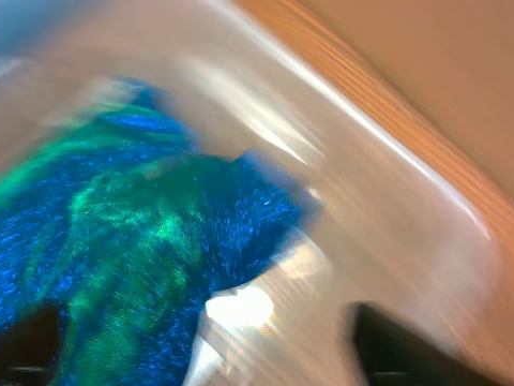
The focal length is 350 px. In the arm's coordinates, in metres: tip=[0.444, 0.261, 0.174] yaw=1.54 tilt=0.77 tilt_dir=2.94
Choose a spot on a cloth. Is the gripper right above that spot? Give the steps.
Cloth: at (112, 247)
Going straight down, the gripper lands at: (171, 313)
Error right in the image ≈ -0.040 m
Error up in the image ≈ 0.040 m
Image right, in the arm's axes = (cos(yaw), sin(yaw)) = (cos(1.54), sin(1.54)) = (0.031, 1.000)
Image up, in the arm's axes = (-sin(yaw), cos(yaw)) = (-1.000, 0.031)
Move = error right × image right + error up × image up = -0.040 × (0.031, 1.000) + 0.040 × (-1.000, 0.031) = (-0.041, -0.039) m
Target = tip + move = (0.444, 0.261) + (-0.041, -0.039) = (0.403, 0.222) m
Length of the move = √((-0.041)² + (-0.039)²) = 0.057 m
Lined up (within 0.02 m)? 0.057 ≥ 0.02, so no
